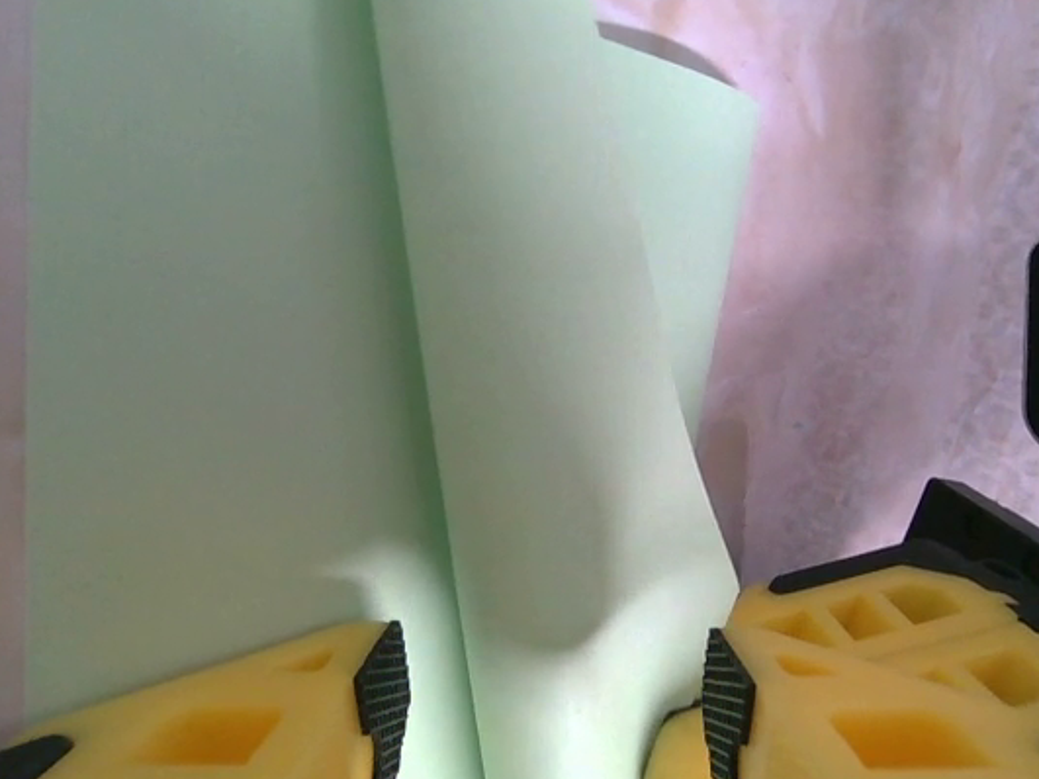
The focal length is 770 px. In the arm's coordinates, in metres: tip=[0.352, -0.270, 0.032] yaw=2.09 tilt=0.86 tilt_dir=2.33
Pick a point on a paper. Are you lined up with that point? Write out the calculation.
Paper: at (589, 554)
Spot straight below the gripper: (464, 610)
Offset right in the image ~ 0.021 m
Offset up in the image ~ 0.002 m
Image right, in the arm's axes = (cos(yaw), sin(yaw)) = (cos(2.09), sin(2.09)) = (-0.496, 0.868)
Image up, in the arm's axes = (-sin(yaw), cos(yaw)) = (-0.868, -0.496)
Move = offset right * image right + offset up * image up = 0.021 * (-0.496, 0.868) + 0.002 * (-0.868, -0.496) = (-0.012, 0.017) m
Goal = tip + move = (0.352, -0.270) + (-0.012, 0.017) = (0.340, -0.253) m
Length of the move = sqrt((-0.012)**2 + 0.017**2) = 0.021 m
Lined up (within 0.02 m)? 0.021 >= 0.02, so no
